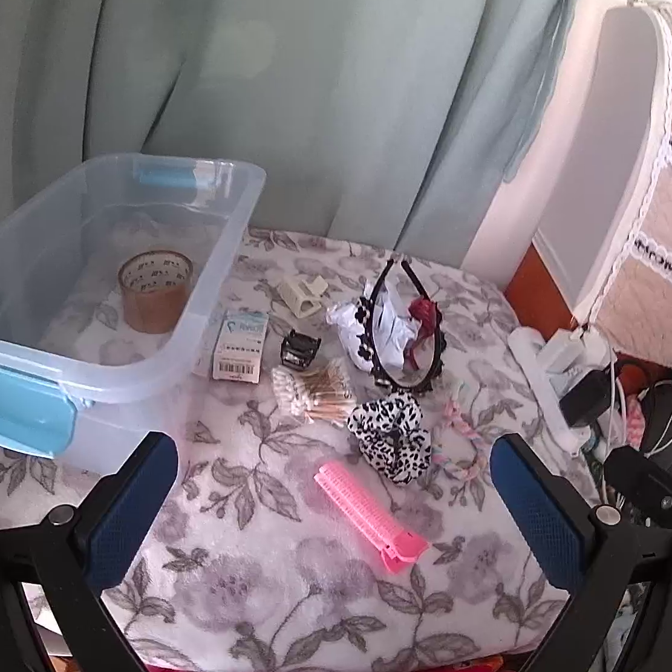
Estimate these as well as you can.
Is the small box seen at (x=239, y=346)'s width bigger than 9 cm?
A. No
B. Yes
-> A. No
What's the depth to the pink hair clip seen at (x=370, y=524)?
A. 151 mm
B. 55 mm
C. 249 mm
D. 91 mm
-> C. 249 mm
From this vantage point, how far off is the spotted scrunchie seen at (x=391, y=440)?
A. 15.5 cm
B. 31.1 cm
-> B. 31.1 cm
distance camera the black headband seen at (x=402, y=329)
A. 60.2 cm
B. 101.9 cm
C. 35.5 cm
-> C. 35.5 cm
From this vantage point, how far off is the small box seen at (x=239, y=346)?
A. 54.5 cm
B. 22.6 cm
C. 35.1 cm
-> C. 35.1 cm
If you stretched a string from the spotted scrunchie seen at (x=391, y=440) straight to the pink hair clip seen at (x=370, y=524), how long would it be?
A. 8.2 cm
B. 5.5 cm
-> A. 8.2 cm
